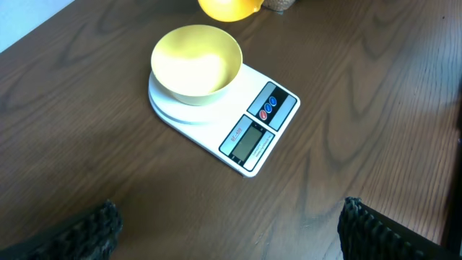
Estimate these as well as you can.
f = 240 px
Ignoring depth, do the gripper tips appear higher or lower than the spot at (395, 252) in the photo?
higher
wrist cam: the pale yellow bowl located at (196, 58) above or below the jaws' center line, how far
1.3cm up
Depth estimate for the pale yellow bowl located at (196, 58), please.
35.8cm
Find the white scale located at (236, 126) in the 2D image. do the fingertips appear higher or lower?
lower
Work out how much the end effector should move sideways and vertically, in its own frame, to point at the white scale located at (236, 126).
0.5cm right, then 7.2cm down
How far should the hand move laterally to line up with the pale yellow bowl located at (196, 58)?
5.5cm left
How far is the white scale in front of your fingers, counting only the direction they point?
23.5cm
